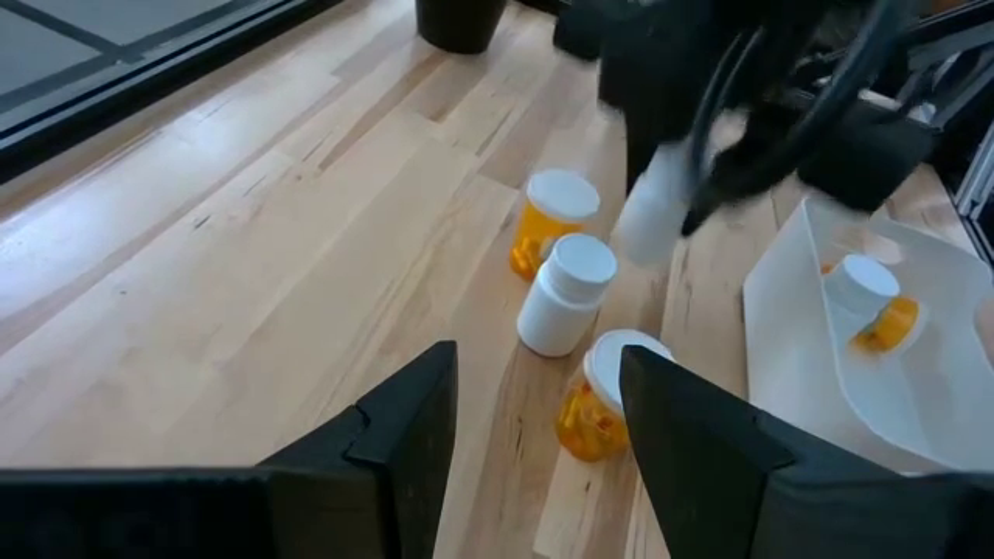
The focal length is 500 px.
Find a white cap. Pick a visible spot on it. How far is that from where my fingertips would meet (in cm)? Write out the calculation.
Where the fingertips would meet: at (547, 371), depth ~ 11.0 cm
White cap: at (564, 196), depth ~ 31.0 cm
Forward = object depth - fingertip depth = 31.0 - 11.0 = 20.0 cm
Right of the fingertips ~ 2.9 cm
Down from the fingertips ~ -7.3 cm
Straight-line distance = sqrt(forward**2 + right**2 + down**2) = sqrt(20.0**2 + 2.9**2 + (-7.3)**2) = 21.5 cm
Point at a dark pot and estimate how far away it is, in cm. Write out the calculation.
Location: (457, 25)
Edge pixels: (418, 27), (496, 27)
Size in pixels = 496 - 418 = 78 px
Physical size ~ 8.2 cm
Distance from the camera = focal length * physical size / size in pixels = 500 * 8.2 / 78 = 52.6 cm
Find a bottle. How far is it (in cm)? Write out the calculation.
Location: (564, 300)
Edge pixels: (537, 351), (594, 238)
Size in pixels = sqrt((594 - 537)**2 + (351 - 238)**2) = 127 px
Physical size ~ 7.5 cm
Distance from the camera = focal length * physical size / size in pixels = 500 * 7.5 / 127 = 29.5 cm
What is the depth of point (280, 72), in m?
0.44
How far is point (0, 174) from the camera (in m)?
0.30
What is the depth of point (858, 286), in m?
0.31
